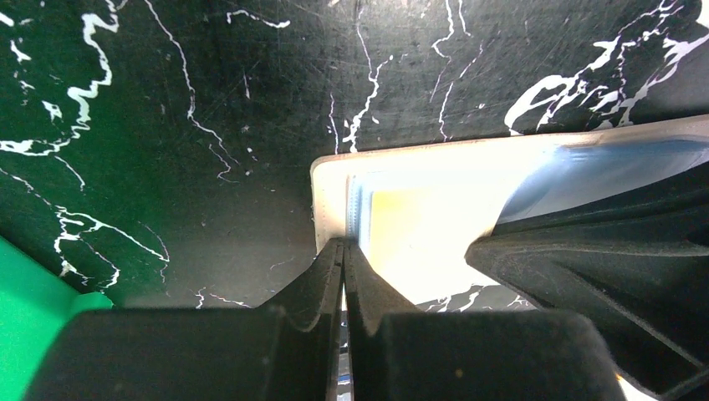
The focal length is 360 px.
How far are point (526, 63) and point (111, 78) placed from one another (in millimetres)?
105

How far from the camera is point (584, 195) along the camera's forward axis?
149mm

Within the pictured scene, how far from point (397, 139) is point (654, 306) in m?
0.10

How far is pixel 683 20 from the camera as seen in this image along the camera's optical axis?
0.10m

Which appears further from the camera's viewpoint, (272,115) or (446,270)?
(446,270)

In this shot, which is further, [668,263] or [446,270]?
[446,270]

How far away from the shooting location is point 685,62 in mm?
113

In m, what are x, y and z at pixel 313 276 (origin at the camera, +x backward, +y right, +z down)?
(-0.102, -0.010, 0.020)

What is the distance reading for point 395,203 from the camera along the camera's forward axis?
0.428ft

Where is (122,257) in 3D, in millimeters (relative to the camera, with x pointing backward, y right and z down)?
(-130, -82, 19)

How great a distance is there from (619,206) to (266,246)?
0.425 feet

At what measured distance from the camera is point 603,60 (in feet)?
0.34

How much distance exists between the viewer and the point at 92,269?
0.13 meters

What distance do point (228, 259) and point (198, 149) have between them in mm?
58

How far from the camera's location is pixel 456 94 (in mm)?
104

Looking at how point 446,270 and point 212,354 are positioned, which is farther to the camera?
point 446,270

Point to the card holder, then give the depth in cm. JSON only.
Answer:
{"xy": [333, 179], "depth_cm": 11.7}

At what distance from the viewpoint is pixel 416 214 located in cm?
13.7
